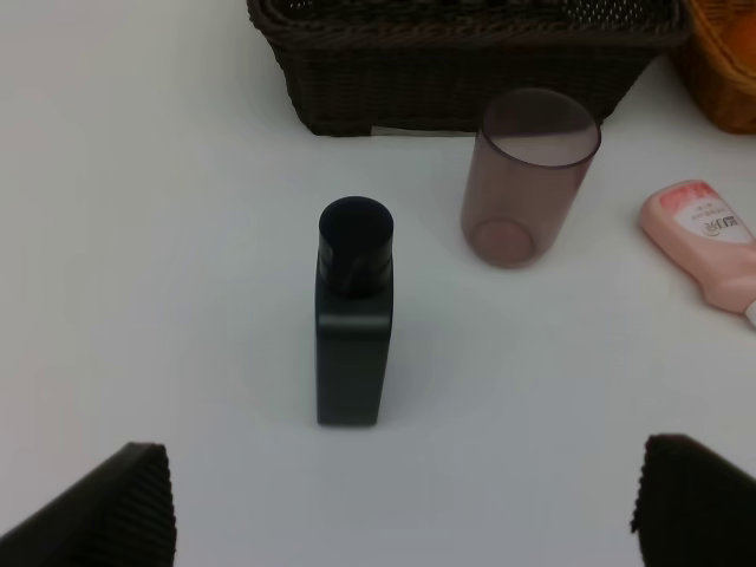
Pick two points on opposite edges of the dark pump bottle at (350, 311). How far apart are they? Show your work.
Real size ≈ 3.2 cm
Edges: (315, 311), (391, 311)
Size in pixels = 391 − 315 = 76 px
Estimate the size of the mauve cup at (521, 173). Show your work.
Real size ≈ 11.3 cm
Edges: (481, 258), (559, 93)
Size in pixels = √((559 − 481)² + (258 − 93)²) = 183 px
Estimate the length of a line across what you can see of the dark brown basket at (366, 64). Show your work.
Real size ≈ 24.1 cm
Edges: (282, 67), (644, 67)
Size in pixels = 644 − 282 = 362 px
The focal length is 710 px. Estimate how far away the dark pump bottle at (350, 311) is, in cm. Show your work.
Distance = focal length × real size / size in pixels = 710 × 3.2 / 76 = 29.9 cm
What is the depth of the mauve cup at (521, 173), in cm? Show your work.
Distance = focal length × real size / size in pixels = 710 × 11.3 / 183 = 43.8 cm
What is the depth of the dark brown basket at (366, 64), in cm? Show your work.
Distance = focal length × real size / size in pixels = 710 × 24.1 / 362 = 47.3 cm
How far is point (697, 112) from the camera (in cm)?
58.4
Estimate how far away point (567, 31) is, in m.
0.452
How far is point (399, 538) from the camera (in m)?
0.362
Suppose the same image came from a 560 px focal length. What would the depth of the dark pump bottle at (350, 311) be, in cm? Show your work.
Distance = focal length × real size / size in pixels = 560 × 3.2 / 76 = 23.6 cm
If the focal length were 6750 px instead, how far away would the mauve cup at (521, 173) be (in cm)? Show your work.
Distance = focal length × real size / size in pixels = 6750 × 11.3 / 183 = 416.8 cm
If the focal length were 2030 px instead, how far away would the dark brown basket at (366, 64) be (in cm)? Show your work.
Distance = focal length × real size / size in pixels = 2030 × 24.1 / 362 = 135.1 cm
